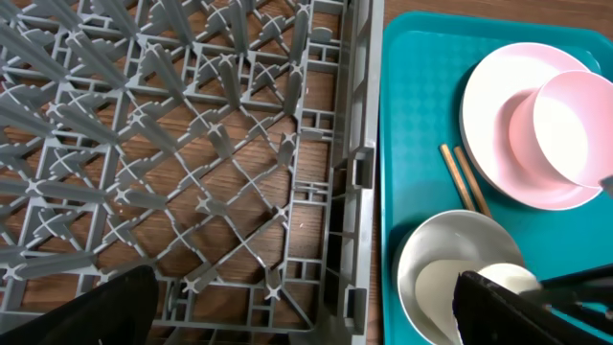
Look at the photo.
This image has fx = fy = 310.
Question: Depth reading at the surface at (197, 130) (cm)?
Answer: Its depth is about 29.1 cm.

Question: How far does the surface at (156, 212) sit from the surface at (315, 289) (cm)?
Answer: 16.1 cm

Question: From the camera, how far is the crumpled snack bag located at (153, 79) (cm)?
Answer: I don't see the crumpled snack bag anywhere in the frame.

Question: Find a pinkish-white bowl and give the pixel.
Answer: (575, 125)

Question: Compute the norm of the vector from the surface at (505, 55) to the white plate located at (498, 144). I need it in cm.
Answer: Estimated: 10.1 cm.

